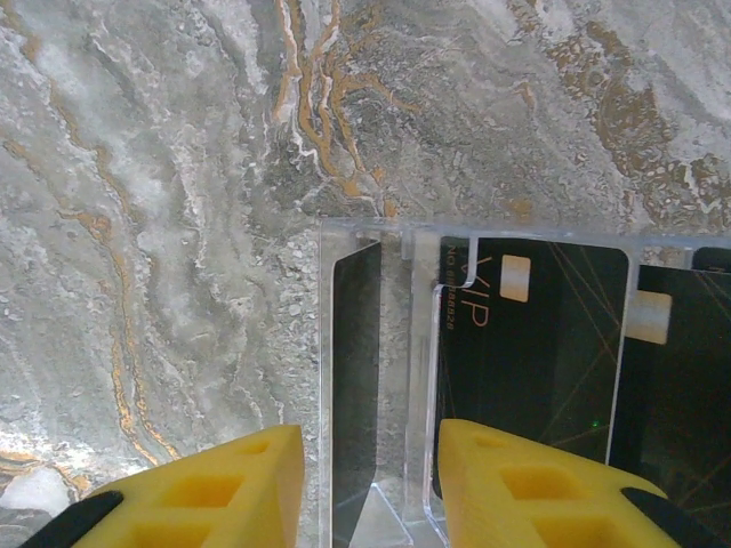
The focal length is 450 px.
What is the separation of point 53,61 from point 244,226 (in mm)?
70

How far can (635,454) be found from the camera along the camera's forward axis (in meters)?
0.10

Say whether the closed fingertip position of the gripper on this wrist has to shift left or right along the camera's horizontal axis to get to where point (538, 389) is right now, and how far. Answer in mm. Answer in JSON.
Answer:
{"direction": "right", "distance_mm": 40}

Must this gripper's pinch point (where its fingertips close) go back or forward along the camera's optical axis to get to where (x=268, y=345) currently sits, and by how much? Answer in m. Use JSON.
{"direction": "forward", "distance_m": 0.058}

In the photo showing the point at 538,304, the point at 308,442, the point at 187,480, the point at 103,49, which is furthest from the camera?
the point at 308,442

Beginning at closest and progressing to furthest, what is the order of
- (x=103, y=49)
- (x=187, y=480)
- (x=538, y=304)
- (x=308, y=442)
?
(x=187, y=480), (x=538, y=304), (x=103, y=49), (x=308, y=442)

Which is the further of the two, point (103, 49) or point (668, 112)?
point (668, 112)

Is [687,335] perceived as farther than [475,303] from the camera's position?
No

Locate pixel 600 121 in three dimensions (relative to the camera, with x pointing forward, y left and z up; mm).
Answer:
(162, -85, 56)

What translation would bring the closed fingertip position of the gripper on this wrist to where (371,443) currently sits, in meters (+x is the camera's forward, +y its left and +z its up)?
(0.066, -0.001, -0.025)

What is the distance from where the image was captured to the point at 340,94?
14.2 centimetres

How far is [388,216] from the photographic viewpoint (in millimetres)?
152

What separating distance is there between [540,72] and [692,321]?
0.10m

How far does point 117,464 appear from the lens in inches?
5.84

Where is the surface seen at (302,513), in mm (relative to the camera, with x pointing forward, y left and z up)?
(165, 24, -89)

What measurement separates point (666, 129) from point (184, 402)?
0.661 feet

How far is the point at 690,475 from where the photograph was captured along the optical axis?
0.09 m

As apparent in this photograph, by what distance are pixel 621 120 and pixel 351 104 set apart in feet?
0.33

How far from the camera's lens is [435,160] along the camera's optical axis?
0.15 metres

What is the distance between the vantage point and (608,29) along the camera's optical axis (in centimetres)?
15.6

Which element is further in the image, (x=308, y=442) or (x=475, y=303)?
(x=308, y=442)

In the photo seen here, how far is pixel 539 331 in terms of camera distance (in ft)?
0.34

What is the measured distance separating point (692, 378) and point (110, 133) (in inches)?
6.33

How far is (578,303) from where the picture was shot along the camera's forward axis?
97mm

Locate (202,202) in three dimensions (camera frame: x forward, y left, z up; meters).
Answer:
(0.140, 0.052, 0.023)

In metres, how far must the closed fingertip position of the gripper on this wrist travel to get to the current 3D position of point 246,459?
0.03
